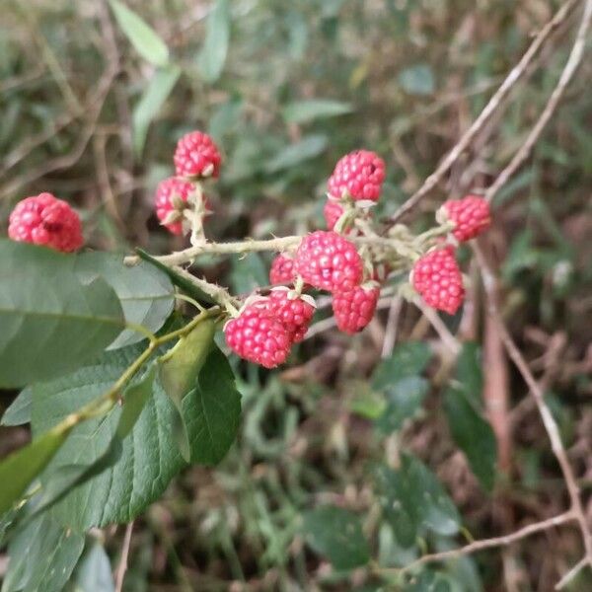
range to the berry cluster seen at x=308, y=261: 9.9 in
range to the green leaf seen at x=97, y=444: 9.8 in
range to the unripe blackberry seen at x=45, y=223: 9.9 in
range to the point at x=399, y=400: 15.0 in
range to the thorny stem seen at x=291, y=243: 10.6 in
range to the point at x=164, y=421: 10.3 in
